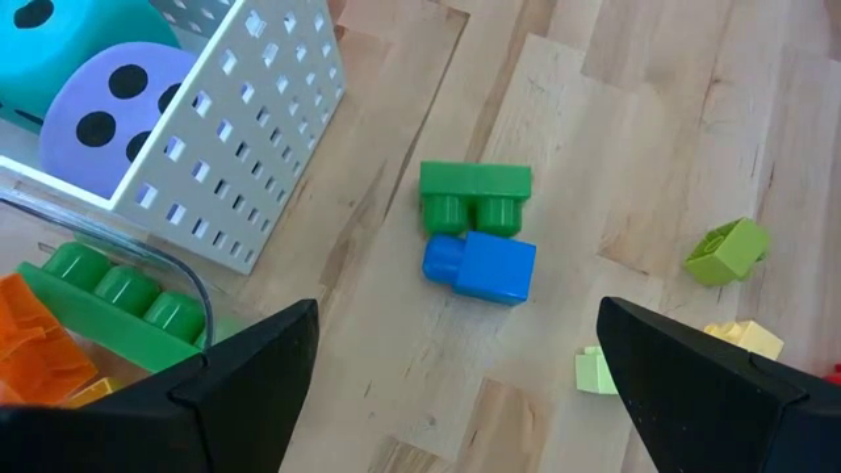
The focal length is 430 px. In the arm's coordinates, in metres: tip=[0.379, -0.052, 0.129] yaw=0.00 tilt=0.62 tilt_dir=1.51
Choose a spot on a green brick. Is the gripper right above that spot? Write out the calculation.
Green brick: pixel (476, 195)
Going straight down, the gripper lands at: (433, 339)
Offset right in the image ~ 0.023 m
Offset up in the image ~ 0.078 m
Image right, in the arm's axes = (cos(yaw), sin(yaw)) = (cos(0.00), sin(0.00)) = (1.000, 0.000)
Image up, in the arm's axes = (-sin(yaw), cos(yaw)) = (0.000, 1.000)
Move = offset right * image right + offset up * image up = 0.023 * (1.000, 0.000) + 0.078 * (0.000, 1.000) = (0.023, 0.078) m
Target = tip + move = (0.379, -0.052) + (0.023, 0.078) = (0.402, 0.026) m
Distance to move = sqrt(0.023**2 + 0.078**2) = 0.081 m
Lined up (within 0.02 m)? 0.081 >= 0.02, so no
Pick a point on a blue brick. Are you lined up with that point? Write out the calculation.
Blue brick: pixel (480, 267)
Going straight down, the gripper lands at: (433, 339)
Offset right in the image ~ 0.024 m
Offset up in the image ~ 0.037 m
Image right, in the arm's axes = (cos(yaw), sin(yaw)) = (cos(0.00), sin(0.00)) = (1.000, 0.000)
Image up, in the arm's axes = (-sin(yaw), cos(yaw)) = (0.000, 1.000)
Move = offset right * image right + offset up * image up = 0.024 * (1.000, 0.000) + 0.037 * (0.000, 1.000) = (0.024, 0.037) m
Target = tip + move = (0.379, -0.052) + (0.024, 0.037) = (0.403, -0.015) m
Distance to move = sqrt(0.024**2 + 0.037**2) = 0.044 m
Lined up (within 0.02 m)? 0.044 >= 0.02, so no
